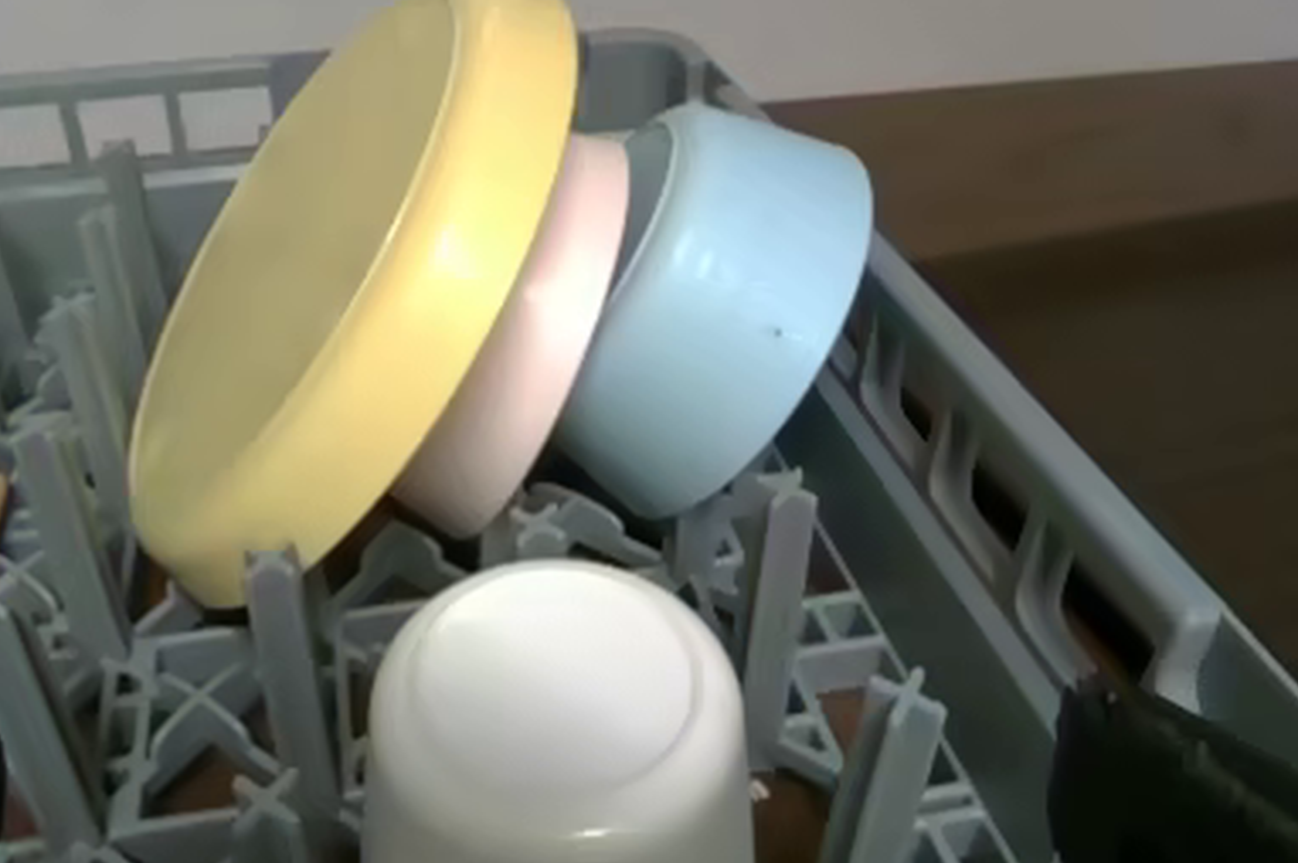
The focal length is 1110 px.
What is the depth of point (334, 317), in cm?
22.4
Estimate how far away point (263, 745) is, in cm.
26.8
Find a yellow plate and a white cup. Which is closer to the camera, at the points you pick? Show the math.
Yellow plate: pixel (368, 276), depth: about 22.1 cm
White cup: pixel (548, 752), depth: about 15.8 cm
Compare the depths: 15.8 < 22.1
Closer: white cup
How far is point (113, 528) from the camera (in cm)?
32.5
